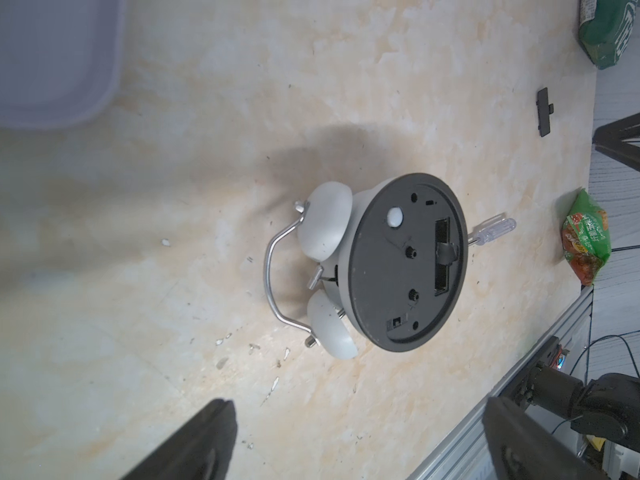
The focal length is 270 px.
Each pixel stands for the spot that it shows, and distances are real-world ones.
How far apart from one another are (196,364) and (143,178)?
10.2cm

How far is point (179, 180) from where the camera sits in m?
0.15

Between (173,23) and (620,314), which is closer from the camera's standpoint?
(173,23)

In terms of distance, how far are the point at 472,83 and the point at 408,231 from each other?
0.19m

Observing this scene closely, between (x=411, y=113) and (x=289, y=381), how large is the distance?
0.740ft

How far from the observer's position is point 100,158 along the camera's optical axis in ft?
0.45

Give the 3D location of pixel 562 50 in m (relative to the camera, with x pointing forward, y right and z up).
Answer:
(0.348, 0.338, 0.248)

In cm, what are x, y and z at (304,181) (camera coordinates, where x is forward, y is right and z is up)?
(18.8, -0.9, 3.7)

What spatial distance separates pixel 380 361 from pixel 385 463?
4.19 inches

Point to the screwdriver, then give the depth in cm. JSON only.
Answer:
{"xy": [494, 229], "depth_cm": 29.6}

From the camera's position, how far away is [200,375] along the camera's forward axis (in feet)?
0.55

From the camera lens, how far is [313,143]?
7.42 inches

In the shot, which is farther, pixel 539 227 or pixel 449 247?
pixel 539 227

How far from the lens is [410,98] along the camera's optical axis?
0.741 ft

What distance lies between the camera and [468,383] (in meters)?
0.32

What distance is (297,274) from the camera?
0.19 metres

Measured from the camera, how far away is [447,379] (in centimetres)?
29.6

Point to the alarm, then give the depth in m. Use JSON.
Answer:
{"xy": [408, 266], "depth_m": 0.174}

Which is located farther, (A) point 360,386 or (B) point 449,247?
(A) point 360,386
